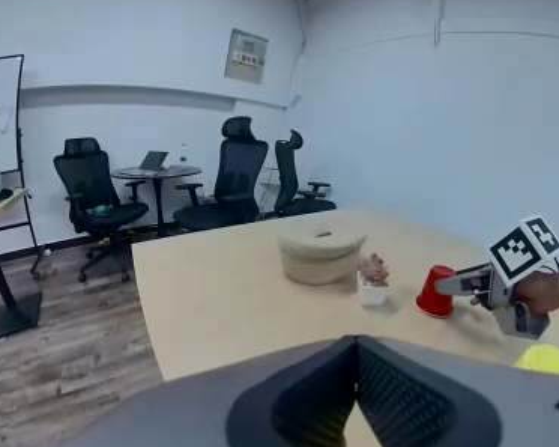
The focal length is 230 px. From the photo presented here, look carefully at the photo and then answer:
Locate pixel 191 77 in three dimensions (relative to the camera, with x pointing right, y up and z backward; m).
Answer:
(-0.953, 1.431, -2.116)

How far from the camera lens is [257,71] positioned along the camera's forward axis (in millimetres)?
2417

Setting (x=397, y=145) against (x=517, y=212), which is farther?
(x=397, y=145)

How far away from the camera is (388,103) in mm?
1673

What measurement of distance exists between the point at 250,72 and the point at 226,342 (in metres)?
2.803

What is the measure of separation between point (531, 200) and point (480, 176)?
0.396 meters

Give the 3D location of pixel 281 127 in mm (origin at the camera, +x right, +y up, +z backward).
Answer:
(-10, 1239, -2861)

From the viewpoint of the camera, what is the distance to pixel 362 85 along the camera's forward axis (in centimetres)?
185.8

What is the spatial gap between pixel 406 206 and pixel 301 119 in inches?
66.83

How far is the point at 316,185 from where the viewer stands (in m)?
2.376

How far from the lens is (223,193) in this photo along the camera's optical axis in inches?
78.87

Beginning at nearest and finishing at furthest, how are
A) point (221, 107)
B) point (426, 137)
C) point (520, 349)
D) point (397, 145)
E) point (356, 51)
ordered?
point (520, 349), point (426, 137), point (397, 145), point (356, 51), point (221, 107)

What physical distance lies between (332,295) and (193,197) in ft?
5.844

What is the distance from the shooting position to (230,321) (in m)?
0.342

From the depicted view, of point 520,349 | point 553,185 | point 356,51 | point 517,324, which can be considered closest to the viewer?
point 517,324

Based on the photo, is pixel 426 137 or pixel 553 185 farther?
pixel 426 137

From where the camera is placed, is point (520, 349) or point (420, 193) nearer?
point (520, 349)

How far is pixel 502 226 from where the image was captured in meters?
1.055

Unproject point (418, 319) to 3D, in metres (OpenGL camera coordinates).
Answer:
(0.227, -0.169, -0.318)

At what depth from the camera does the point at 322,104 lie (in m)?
2.332

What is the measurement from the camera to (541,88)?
67.5 centimetres

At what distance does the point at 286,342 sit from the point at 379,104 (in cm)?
208.7

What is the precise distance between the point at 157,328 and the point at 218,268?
186 millimetres
